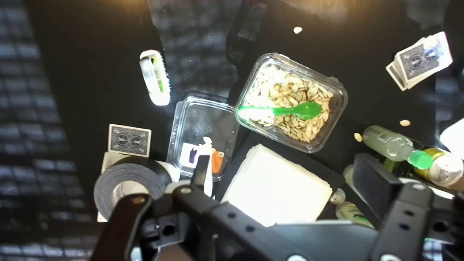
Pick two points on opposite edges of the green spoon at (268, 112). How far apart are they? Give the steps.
True size ~ 15.5 cm
Opposite edges: (238, 115), (321, 109)
Size in pixels = sqrt((321 - 238)**2 + (115 - 109)**2) = 83 px
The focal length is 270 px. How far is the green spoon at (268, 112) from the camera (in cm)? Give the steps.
Depth = focal length * true size / size in pixels = 270 * 15.5 / 83 = 50.4 cm
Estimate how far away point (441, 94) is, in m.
0.537
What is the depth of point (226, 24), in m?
0.521
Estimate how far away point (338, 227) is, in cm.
9.4
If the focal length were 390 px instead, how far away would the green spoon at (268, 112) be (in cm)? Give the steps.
Depth = focal length * true size / size in pixels = 390 * 15.5 / 83 = 72.8 cm
